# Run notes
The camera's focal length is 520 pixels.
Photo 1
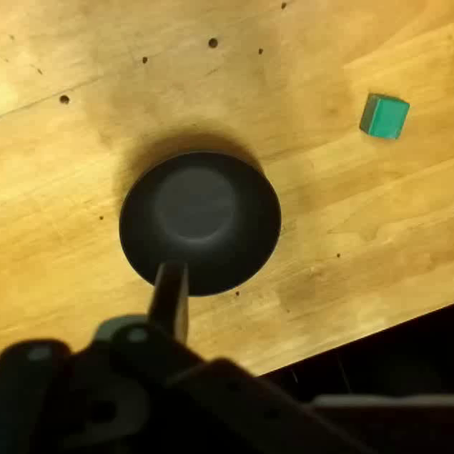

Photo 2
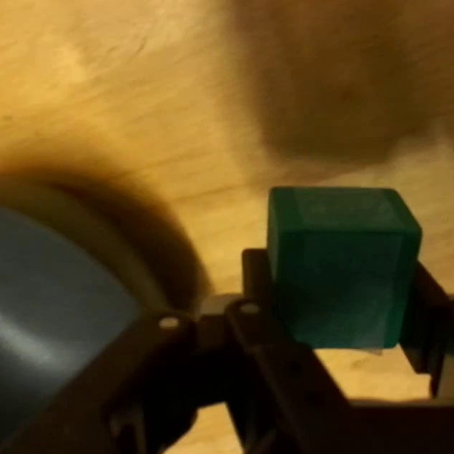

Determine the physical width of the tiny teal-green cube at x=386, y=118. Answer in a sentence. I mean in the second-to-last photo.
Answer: My estimate is 4.6 cm.
